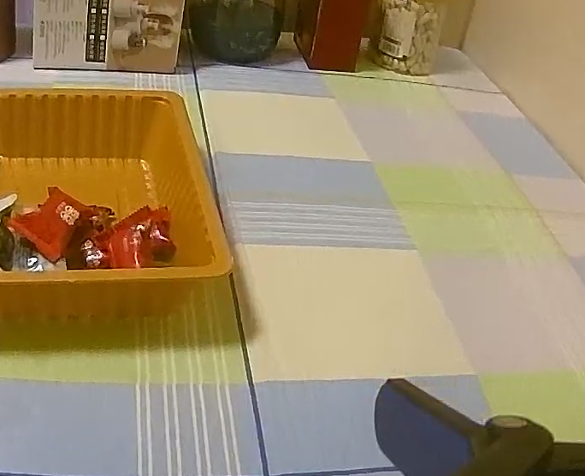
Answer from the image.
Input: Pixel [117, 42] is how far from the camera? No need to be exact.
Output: about 73 cm
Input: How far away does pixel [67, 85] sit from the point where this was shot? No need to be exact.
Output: about 71 cm
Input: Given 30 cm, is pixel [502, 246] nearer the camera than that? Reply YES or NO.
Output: NO
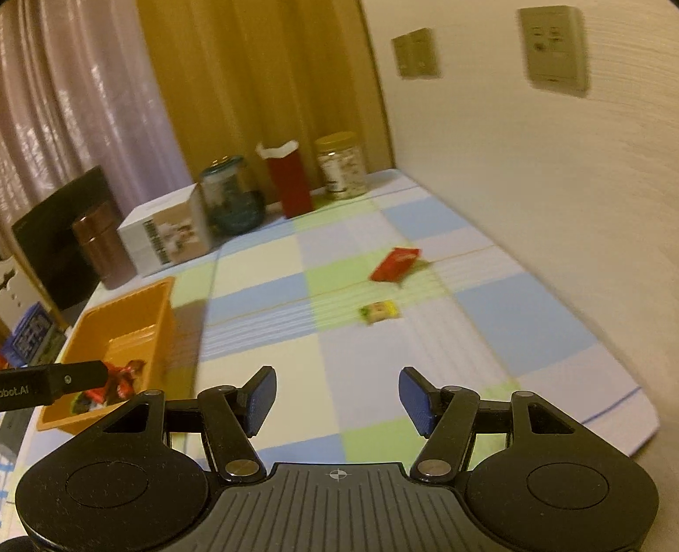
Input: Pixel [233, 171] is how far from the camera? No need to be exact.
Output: about 64 cm
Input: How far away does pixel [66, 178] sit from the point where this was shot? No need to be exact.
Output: about 123 cm
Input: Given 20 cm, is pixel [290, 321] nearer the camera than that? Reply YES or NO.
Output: NO
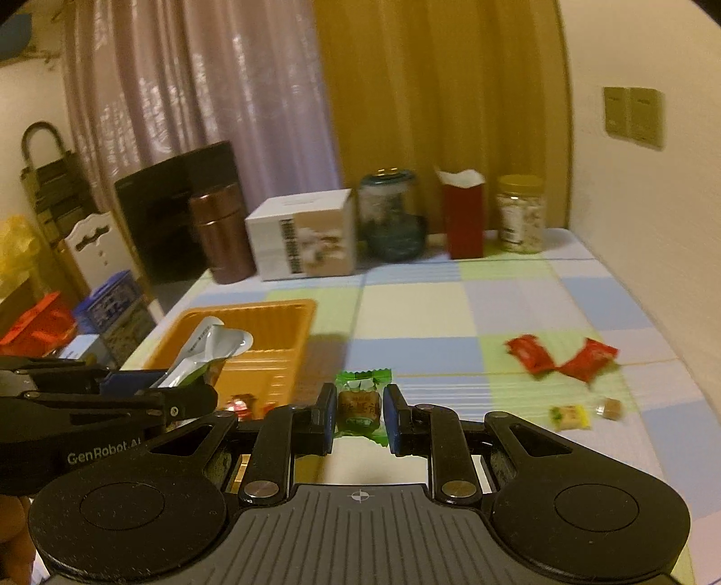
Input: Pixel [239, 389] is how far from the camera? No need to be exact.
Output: about 40 cm
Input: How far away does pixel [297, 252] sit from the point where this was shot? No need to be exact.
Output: about 60 cm
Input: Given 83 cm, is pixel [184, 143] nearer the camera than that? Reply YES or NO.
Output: NO
